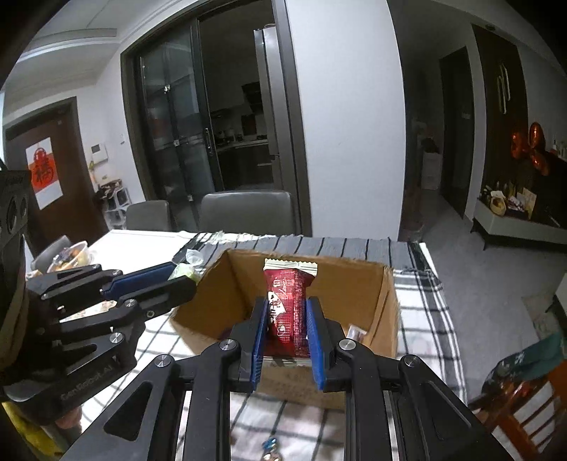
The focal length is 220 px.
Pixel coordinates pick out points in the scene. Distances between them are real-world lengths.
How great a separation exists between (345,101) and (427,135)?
98.95 inches

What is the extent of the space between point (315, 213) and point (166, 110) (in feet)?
4.87

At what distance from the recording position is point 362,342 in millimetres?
309

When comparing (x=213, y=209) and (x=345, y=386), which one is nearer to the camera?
(x=345, y=386)

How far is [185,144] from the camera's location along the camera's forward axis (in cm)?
148.6

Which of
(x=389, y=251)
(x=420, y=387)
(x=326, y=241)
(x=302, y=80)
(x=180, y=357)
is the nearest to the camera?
(x=420, y=387)

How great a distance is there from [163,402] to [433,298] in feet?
1.51

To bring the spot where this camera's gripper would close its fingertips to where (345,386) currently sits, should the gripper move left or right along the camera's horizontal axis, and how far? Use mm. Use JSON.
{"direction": "right", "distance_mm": 20}

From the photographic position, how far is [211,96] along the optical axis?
117.97 inches

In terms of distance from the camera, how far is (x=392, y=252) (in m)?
0.51

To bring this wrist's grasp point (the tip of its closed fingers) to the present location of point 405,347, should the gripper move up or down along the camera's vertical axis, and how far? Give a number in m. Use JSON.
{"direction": "down", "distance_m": 0.131}

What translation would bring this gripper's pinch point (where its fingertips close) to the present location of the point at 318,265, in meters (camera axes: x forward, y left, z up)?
(0.148, -0.040, 0.009)

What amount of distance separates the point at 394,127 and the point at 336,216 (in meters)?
0.68

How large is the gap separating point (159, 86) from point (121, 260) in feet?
5.05

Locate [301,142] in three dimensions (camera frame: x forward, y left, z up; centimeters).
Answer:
(118.5, -8.7, 59.8)

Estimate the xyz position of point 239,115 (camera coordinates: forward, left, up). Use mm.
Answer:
(3254, 812, 2230)

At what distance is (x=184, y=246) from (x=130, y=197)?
179.9 cm

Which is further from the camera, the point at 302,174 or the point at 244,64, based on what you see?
the point at 244,64

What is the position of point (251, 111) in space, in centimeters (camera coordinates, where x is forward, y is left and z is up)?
(318.8, 59.7, 225.2)

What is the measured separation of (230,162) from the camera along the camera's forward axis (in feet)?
11.15

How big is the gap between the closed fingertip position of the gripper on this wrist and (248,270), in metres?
0.20

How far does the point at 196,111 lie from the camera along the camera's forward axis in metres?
1.31

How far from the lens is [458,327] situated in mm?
954

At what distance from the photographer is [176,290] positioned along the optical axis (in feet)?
0.40

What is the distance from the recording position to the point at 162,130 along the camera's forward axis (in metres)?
1.46

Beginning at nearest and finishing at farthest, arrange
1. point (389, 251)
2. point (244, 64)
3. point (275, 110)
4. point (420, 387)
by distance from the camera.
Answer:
point (420, 387) < point (389, 251) < point (275, 110) < point (244, 64)

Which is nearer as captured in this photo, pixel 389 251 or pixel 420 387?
pixel 420 387
